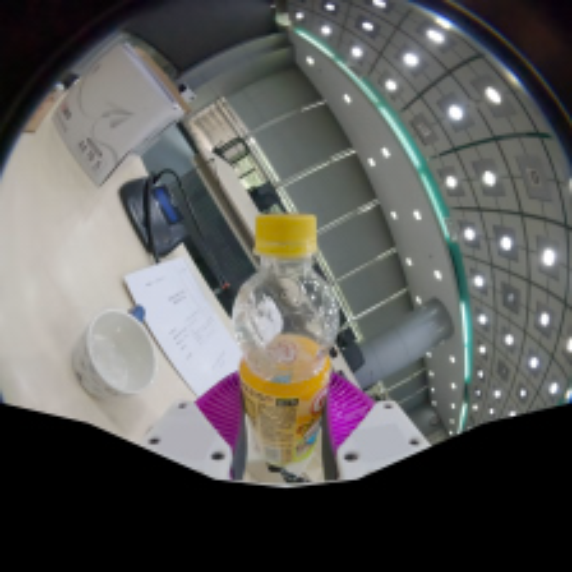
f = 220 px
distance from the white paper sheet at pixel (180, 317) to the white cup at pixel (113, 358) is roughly 18.4 centimeters
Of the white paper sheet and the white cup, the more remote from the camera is the white paper sheet.
